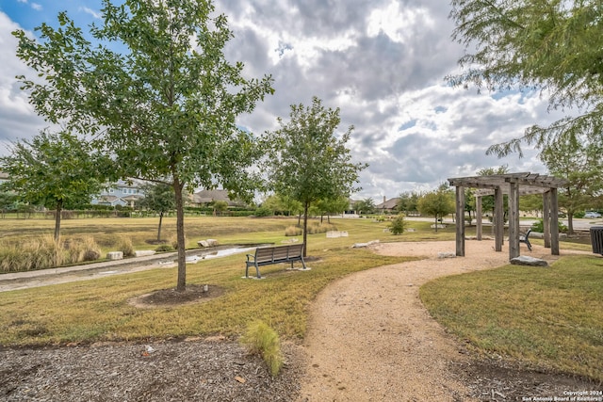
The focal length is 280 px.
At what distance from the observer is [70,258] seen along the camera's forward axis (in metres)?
15.1

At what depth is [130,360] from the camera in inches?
148

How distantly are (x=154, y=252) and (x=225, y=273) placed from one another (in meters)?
11.5

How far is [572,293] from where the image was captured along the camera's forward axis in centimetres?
605

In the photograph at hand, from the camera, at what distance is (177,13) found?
21.3ft

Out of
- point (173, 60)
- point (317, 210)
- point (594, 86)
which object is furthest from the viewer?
point (317, 210)

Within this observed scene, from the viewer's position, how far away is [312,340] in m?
4.43

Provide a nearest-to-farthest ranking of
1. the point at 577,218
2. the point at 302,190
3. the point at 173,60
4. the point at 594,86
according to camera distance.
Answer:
the point at 594,86, the point at 173,60, the point at 302,190, the point at 577,218

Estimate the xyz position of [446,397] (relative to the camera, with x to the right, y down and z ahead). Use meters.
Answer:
(1.53, 2.08, 2.98)

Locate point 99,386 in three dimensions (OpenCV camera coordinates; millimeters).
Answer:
(-2262, 2077, 3148)

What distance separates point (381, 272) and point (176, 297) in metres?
5.98

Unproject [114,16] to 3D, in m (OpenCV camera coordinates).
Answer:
(-4.04, -3.99, 6.08)

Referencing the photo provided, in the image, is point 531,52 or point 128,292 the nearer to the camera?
point 531,52

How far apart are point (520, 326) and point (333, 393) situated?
3.47 m

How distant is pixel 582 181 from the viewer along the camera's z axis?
20047 mm

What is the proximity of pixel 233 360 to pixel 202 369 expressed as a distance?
39cm

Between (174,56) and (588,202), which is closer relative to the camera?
(174,56)

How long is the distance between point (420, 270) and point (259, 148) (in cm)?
640

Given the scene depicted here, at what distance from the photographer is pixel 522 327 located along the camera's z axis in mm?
4484

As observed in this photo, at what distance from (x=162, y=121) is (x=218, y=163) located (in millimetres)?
1276

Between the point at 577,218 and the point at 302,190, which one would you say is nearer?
the point at 302,190

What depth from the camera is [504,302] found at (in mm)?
5594

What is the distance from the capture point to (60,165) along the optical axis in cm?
550
